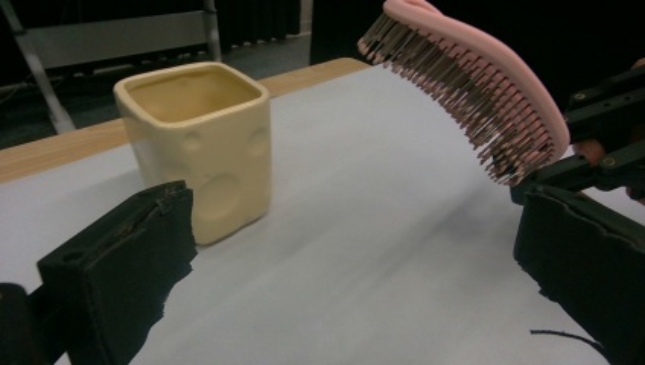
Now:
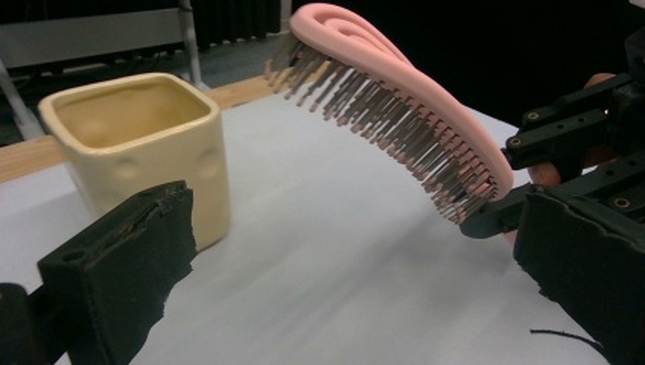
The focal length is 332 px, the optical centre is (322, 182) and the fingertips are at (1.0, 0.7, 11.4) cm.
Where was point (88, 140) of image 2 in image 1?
[160, 116]
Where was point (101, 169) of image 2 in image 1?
[171, 142]
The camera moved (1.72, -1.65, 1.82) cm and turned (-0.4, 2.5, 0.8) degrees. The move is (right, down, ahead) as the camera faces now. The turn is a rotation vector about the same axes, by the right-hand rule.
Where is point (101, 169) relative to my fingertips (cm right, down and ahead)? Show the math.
In image 1: (171, 142)
Lens distortion: small
Without the rotation = (171, 142) rotated by (0.4, -2.5, -0.8) degrees = (152, 141)
Shift in x = 152 - 101 = 51 px
Pixels from centre = 152 - 322 = -170 px
Depth = (focal length * move right - pixels from centre * move ahead) / shift = (332 * 1.72 - (-170) * 1.82) / 51 = (571.04 - (-309.4)) / 51 = 880.44 / 51 = 17.3 cm
Right of the camera ≈ -11.7 cm
Down from the camera ≈ -0.7 cm
From the fingertips = (right, down, depth) - fingertips = (-11.7, -0.7, 17.3) - (1.0, 0.7, 11.4) = (-12.7, -1.4, 5.9) cm
Between the fingers? no
